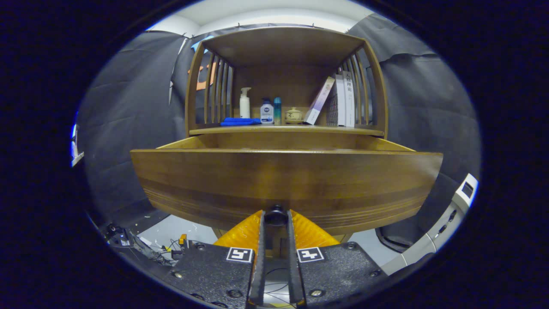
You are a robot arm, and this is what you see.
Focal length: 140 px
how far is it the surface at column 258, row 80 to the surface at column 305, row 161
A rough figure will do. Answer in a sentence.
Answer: The Euclidean distance from the surface at column 258, row 80 to the surface at column 305, row 161 measures 64 cm.
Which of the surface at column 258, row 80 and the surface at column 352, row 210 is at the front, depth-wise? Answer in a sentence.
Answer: Looking at the surface at column 258, row 80 and the surface at column 352, row 210, what sits nearer the lens is the surface at column 352, row 210.
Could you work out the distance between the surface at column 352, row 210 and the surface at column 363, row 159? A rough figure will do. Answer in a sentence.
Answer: distance from the surface at column 352, row 210 to the surface at column 363, row 159 is roughly 8 cm
